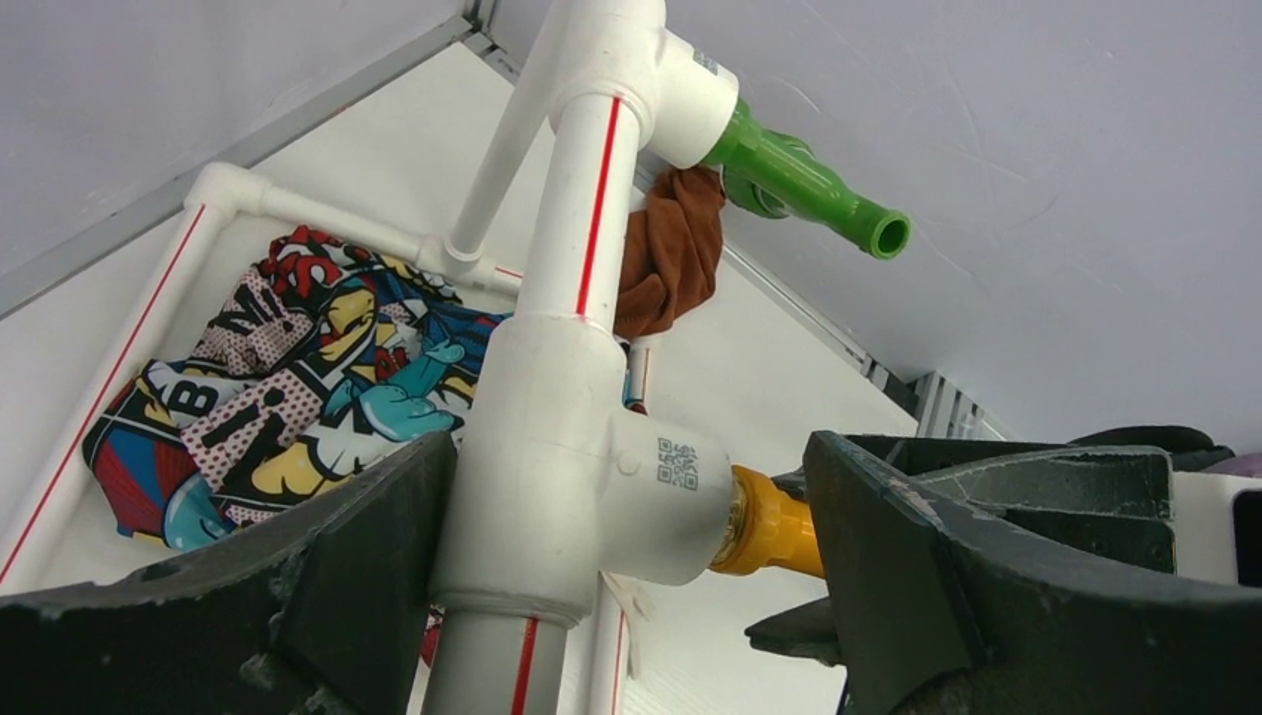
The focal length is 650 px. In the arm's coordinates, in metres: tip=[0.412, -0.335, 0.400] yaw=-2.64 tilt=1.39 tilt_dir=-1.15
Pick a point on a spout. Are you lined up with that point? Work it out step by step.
Spout: at (777, 179)
Going straight down, the gripper lands at: (630, 439)
Offset right in the image ≈ 0.067 m
Offset up in the image ≈ 0.120 m
Image right, in the arm's axes = (cos(yaw), sin(yaw)) = (cos(-2.64), sin(-2.64)) = (-0.877, -0.481)
Image up, in the arm's axes = (-sin(yaw), cos(yaw)) = (0.481, -0.877)
Move = offset right × image right + offset up × image up = 0.067 × (-0.877, -0.481) + 0.120 × (0.481, -0.877) = (-0.001, -0.137) m
Goal = tip + move = (0.412, -0.335) + (-0.001, -0.137) = (0.411, -0.472) m
Distance to move = √((-0.001)² + (-0.137)²) = 0.137 m
Lined up (within 0.02 m)? 0.137 ≥ 0.02, so no
